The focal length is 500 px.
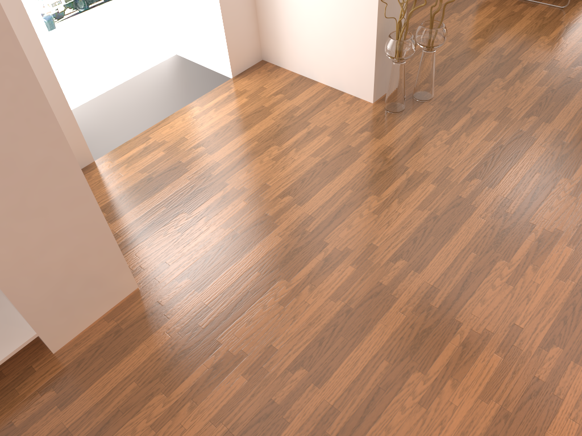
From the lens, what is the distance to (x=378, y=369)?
87.6 inches

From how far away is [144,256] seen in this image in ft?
9.15

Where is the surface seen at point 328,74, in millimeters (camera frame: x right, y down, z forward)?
(285, -1081, 3796)

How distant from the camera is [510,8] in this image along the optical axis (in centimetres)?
454

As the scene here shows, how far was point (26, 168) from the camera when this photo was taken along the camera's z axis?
1.88 m

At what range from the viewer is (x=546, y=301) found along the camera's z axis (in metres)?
2.41

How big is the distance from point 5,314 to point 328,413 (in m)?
1.55

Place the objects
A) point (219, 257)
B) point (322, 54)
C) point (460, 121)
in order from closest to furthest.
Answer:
point (219, 257), point (460, 121), point (322, 54)

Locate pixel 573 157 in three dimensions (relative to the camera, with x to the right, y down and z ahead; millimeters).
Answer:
(1739, -372, 3100)

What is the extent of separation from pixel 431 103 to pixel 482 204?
3.42ft

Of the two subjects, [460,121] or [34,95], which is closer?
[34,95]

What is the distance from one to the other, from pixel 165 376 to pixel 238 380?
34cm

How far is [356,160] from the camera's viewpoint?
10.6ft

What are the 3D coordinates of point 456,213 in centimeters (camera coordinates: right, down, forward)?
(93, -2, 284)

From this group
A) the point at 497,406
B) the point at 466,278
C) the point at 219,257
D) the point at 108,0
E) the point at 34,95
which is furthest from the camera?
the point at 108,0

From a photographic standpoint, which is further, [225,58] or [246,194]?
[225,58]

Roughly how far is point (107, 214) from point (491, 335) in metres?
2.23

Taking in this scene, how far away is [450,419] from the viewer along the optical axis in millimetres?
2055

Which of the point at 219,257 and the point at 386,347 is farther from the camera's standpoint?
the point at 219,257

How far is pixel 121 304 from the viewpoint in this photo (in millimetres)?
2577

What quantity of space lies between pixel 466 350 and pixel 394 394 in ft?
1.31

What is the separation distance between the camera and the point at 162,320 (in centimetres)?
249

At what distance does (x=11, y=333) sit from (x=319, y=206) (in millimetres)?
1694
